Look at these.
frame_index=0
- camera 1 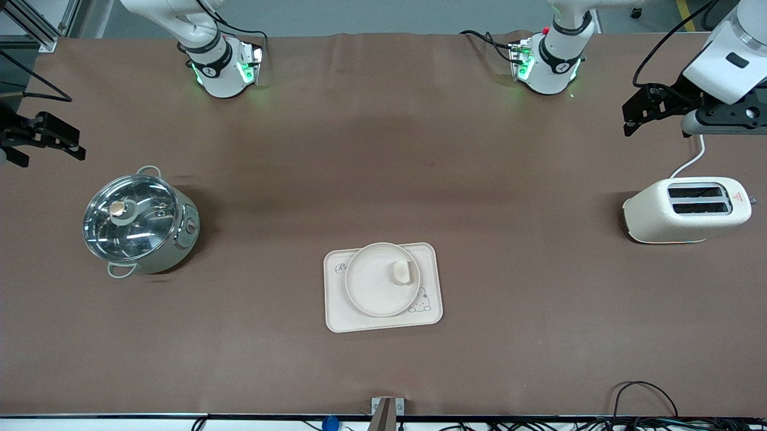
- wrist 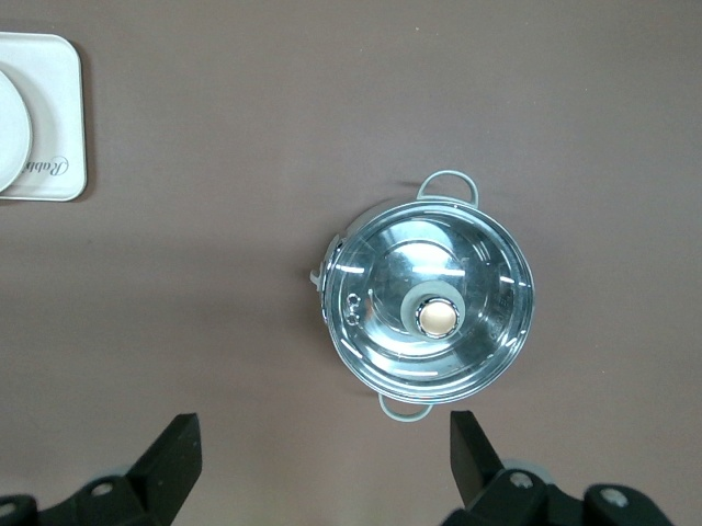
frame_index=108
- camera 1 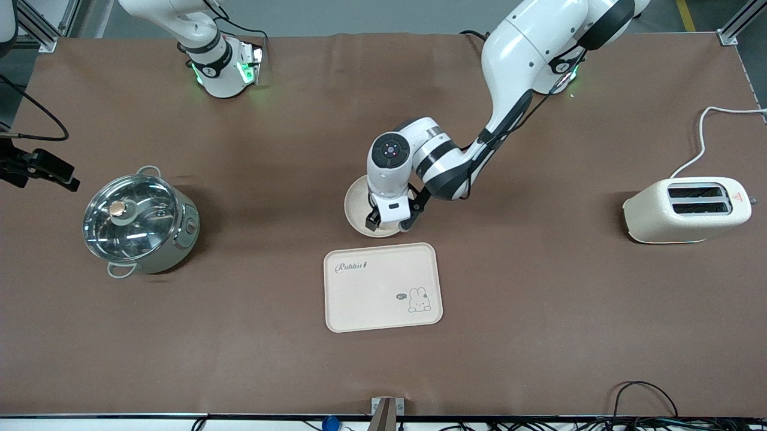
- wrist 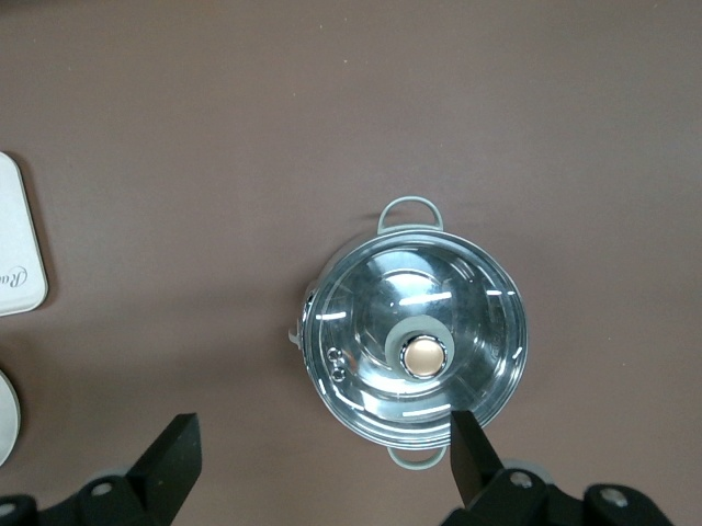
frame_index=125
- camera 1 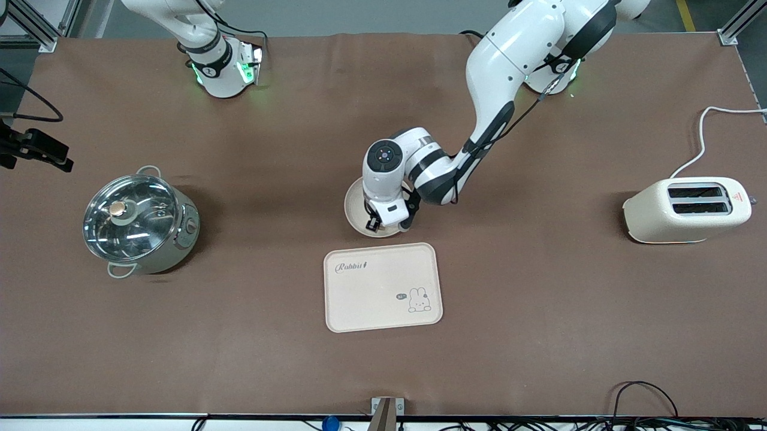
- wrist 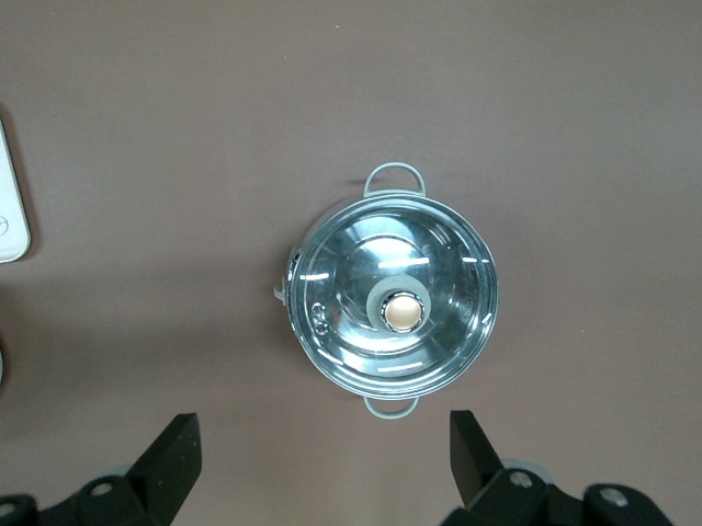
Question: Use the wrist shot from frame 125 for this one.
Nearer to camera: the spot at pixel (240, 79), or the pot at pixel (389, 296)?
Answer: the pot at pixel (389, 296)

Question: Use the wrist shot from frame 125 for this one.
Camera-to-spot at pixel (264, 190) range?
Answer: 59.0cm

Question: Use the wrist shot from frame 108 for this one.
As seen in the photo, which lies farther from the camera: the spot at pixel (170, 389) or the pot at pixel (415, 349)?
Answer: the spot at pixel (170, 389)

